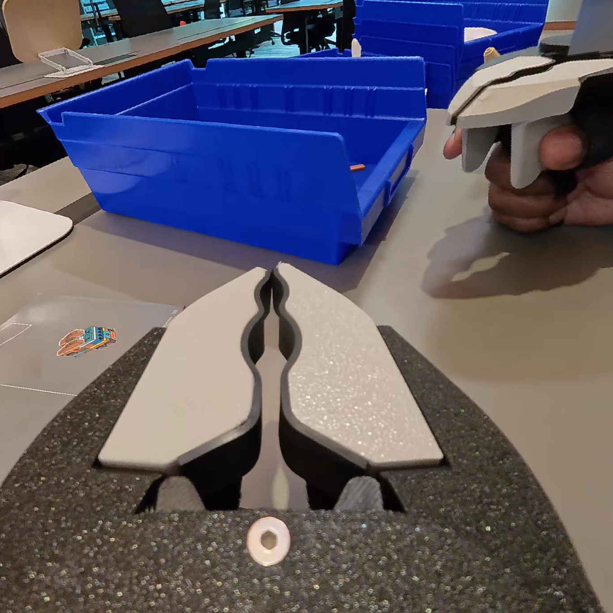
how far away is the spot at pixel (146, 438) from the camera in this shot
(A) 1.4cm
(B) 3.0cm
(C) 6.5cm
(C)
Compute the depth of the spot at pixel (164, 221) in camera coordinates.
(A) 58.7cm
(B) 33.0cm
(B)
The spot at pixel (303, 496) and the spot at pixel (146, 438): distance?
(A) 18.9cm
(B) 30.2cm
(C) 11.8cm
(C)
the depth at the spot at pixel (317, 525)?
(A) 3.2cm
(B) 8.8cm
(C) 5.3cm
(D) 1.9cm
(C)
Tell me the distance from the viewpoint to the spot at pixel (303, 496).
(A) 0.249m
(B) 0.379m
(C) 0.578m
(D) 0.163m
(D)
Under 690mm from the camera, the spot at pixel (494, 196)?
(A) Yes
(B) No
(A)
